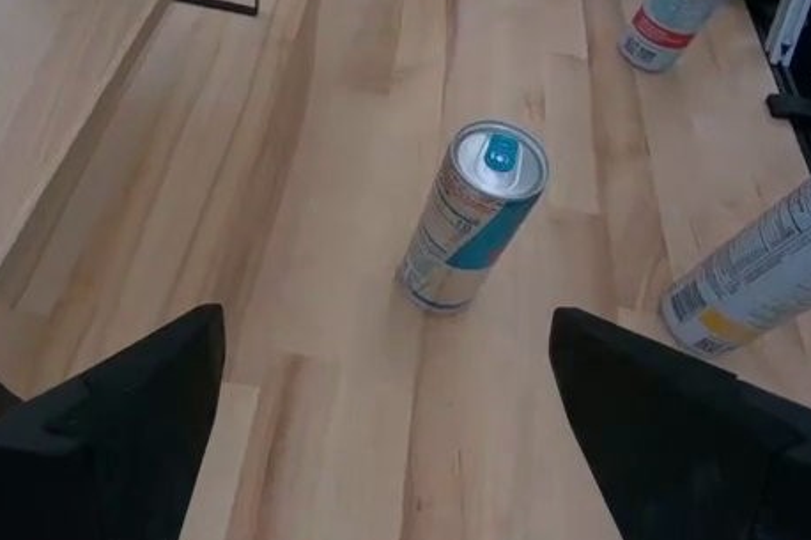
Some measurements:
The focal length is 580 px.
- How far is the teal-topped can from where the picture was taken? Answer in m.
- ~0.294m
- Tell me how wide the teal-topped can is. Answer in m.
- ~0.049m
